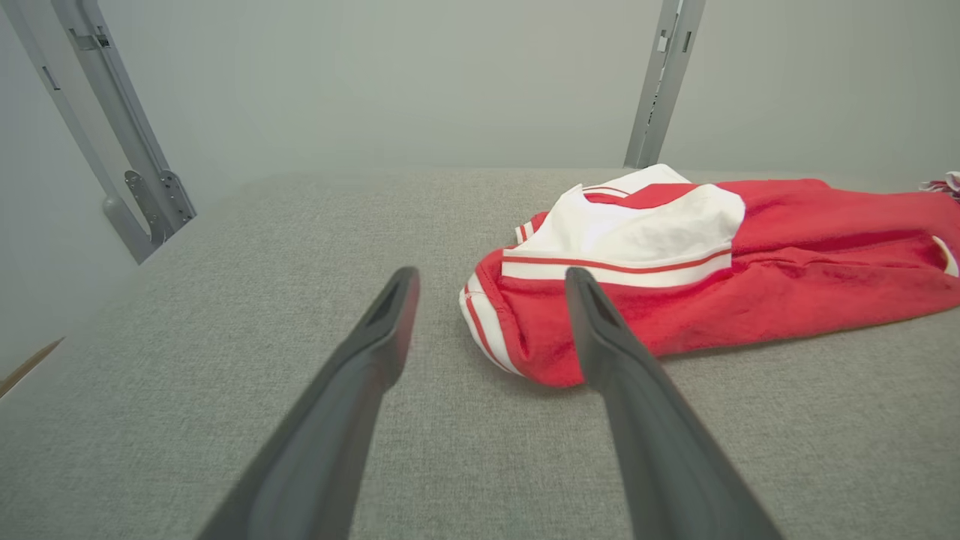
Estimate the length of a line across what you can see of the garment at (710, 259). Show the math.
True size ≈ 11.1 cm
Edge pixels: (695, 183), (727, 346)
Size in pixels = √((727 − 695)² + (346 − 183)²) = 166 px
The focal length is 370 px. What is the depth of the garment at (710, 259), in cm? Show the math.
Depth = focal length × true size ÷ size in pixels = 370 × 11.1 ÷ 166 = 24.7 cm
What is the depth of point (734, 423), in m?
0.190
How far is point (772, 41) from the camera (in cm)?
65.6
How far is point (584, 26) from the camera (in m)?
0.635
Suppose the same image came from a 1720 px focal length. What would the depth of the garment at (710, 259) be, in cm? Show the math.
Depth = focal length × true size ÷ size in pixels = 1720 × 11.1 ÷ 166 = 115.0 cm
